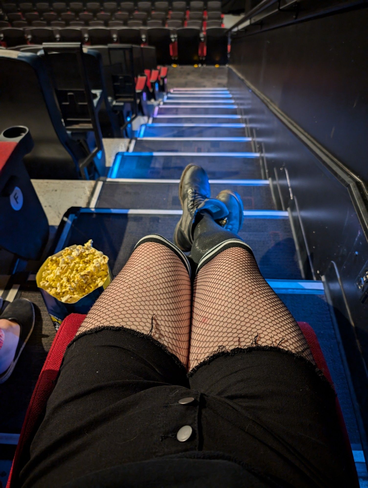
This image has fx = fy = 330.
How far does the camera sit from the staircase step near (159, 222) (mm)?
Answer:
Estimated at 1306 millimetres.
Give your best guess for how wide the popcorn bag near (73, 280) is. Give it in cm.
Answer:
It measures about 17.0 centimetres.
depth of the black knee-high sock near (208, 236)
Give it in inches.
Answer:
About 36.0 inches from the camera.
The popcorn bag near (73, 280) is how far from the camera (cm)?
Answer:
Its depth is about 86.1 centimetres.
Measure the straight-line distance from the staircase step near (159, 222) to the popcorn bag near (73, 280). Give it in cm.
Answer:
I'd say 52.0 centimetres.
